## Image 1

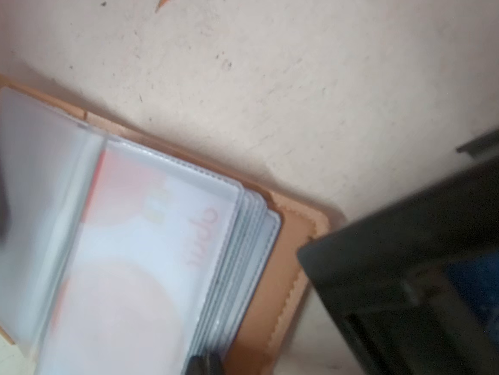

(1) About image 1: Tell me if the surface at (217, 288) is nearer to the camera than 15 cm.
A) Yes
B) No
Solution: A
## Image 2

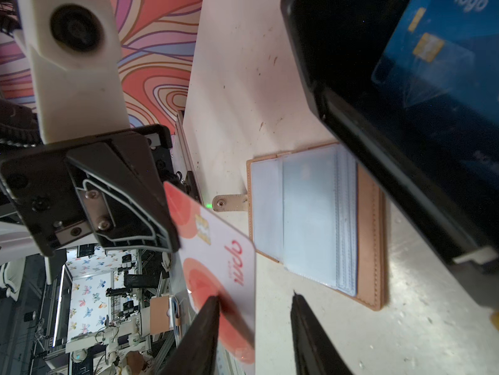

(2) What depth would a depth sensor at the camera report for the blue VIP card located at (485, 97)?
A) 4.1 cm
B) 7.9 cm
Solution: B
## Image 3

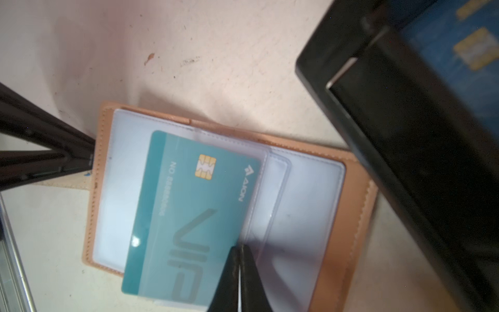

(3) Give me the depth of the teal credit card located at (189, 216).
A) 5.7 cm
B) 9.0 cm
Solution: B
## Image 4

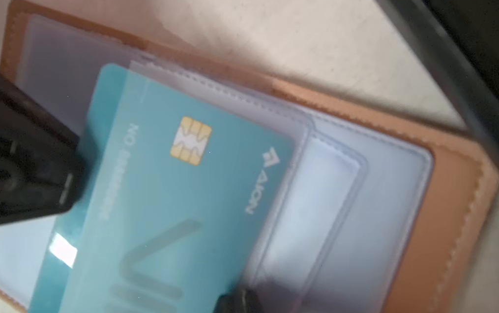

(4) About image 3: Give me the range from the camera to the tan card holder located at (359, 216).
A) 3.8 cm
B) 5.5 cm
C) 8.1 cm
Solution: C
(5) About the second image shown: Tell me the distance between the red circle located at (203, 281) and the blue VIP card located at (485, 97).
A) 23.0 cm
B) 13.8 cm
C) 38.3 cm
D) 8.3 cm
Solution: B
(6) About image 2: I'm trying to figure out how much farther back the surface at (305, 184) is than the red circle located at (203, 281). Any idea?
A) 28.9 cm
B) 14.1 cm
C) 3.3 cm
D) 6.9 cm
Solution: D
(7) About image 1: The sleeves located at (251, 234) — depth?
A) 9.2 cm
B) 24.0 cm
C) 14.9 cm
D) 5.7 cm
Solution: A
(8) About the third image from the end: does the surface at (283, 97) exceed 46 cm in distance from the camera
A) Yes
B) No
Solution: B
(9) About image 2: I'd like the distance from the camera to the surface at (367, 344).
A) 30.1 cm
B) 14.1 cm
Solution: B
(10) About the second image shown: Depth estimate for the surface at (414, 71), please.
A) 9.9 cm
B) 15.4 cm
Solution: A
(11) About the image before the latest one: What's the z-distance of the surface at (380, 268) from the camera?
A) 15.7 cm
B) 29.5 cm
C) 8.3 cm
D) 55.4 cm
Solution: C
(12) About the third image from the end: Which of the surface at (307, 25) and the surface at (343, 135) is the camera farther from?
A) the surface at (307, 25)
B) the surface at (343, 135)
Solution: B
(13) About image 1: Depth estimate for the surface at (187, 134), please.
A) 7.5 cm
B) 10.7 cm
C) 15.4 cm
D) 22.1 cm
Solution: B
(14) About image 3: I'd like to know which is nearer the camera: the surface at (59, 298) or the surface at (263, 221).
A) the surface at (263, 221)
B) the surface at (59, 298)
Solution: A
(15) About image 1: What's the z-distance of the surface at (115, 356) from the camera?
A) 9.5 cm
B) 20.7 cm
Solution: A
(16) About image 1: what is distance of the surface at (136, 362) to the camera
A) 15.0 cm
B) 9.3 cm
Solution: B
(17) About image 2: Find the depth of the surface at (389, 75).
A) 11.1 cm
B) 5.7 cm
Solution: A
